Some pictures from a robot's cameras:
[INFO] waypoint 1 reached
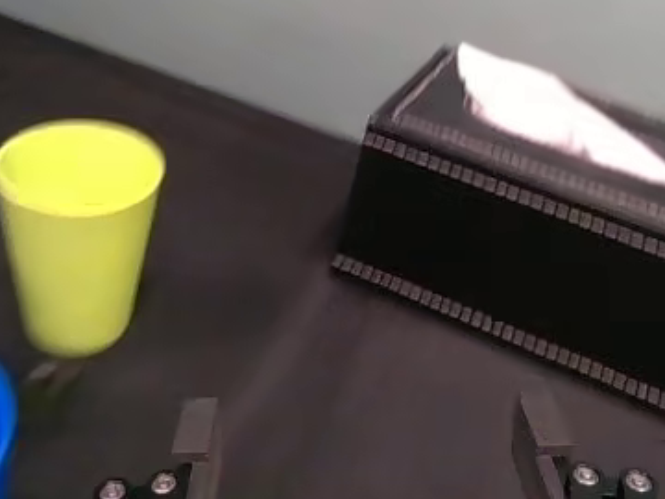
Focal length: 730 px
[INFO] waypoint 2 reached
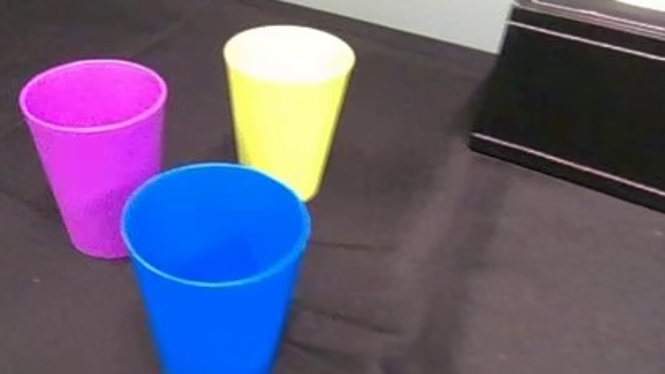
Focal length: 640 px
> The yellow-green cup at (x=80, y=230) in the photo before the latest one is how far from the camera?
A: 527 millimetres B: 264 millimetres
B
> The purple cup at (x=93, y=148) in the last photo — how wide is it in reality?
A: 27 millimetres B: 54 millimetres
B
